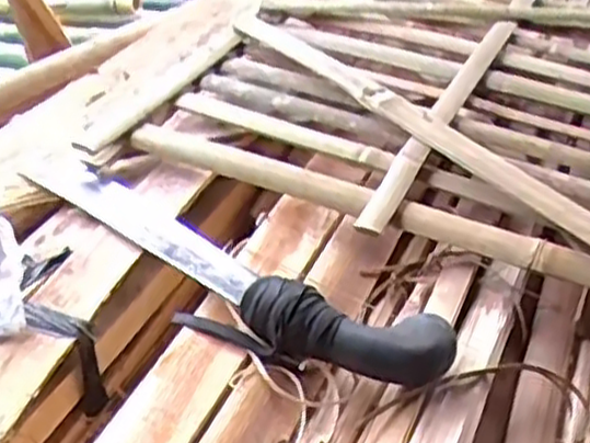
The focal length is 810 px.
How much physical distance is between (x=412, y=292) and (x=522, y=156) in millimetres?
177

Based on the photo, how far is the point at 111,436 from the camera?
1.620 feet

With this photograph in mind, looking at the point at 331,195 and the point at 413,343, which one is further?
the point at 331,195

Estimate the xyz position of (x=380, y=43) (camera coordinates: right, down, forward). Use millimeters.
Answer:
(91, -189, 862)

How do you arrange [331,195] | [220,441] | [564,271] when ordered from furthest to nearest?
[331,195]
[564,271]
[220,441]

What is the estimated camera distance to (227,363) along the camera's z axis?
535mm

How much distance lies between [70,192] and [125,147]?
0.067 metres

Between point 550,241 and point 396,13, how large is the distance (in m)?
0.390

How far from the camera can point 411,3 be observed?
892 mm

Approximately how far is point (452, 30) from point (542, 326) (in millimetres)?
370

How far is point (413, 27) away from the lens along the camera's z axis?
2.825 ft

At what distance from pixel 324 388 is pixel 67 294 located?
0.631 feet

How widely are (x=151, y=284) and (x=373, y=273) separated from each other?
17.9 centimetres

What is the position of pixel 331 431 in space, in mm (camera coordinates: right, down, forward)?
(22, 129, 500)

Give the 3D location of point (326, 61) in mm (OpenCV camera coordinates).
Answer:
(30, -151, 769)

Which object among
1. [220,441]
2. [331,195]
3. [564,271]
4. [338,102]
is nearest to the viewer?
[220,441]

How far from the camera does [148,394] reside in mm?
515

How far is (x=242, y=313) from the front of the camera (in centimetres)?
55.2

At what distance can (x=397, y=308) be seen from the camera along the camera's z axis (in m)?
0.592

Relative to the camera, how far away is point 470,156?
666 mm

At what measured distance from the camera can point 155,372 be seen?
52.8 centimetres

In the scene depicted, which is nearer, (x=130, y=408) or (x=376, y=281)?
(x=130, y=408)
